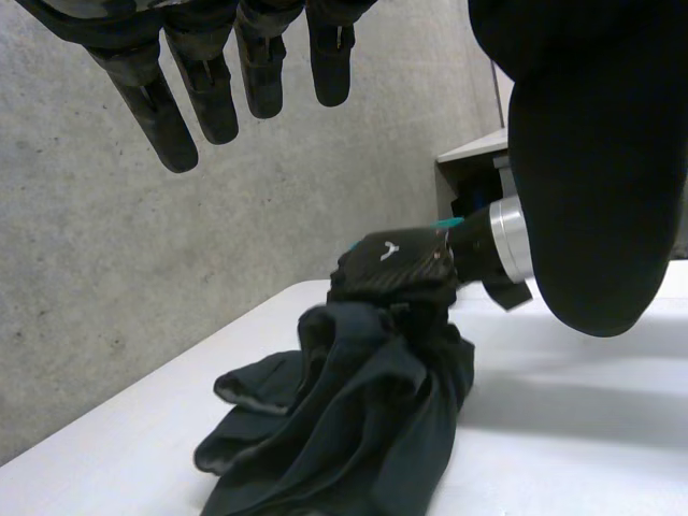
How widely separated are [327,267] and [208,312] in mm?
390

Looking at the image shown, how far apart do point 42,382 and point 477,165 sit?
1788 mm

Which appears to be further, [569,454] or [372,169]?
[372,169]

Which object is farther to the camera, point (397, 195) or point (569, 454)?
point (397, 195)

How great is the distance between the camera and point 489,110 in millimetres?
2425

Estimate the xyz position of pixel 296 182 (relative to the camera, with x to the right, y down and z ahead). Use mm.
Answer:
(-123, -199, 1060)

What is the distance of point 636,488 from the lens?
0.289 meters

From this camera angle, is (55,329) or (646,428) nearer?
(646,428)

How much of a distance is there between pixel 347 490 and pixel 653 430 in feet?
0.806

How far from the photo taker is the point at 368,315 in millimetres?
329

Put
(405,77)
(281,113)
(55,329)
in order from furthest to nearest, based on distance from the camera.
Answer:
(405,77) > (281,113) > (55,329)

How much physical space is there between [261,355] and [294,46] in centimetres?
81.8

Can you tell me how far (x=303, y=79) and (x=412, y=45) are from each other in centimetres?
75.7

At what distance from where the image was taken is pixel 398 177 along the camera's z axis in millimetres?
1493

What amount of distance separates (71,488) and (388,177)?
3.958 feet

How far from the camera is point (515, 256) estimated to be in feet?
1.067

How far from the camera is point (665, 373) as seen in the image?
38.5 centimetres

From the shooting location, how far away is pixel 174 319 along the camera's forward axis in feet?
2.533

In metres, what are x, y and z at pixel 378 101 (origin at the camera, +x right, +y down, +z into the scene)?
(0.114, -0.539, 1.418)

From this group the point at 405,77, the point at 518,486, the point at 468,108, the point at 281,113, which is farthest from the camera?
the point at 468,108

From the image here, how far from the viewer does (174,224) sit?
2.571 ft

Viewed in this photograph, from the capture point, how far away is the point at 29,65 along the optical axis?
24.01 inches

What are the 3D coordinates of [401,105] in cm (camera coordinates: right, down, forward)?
(20.7, -57.3, 154.8)
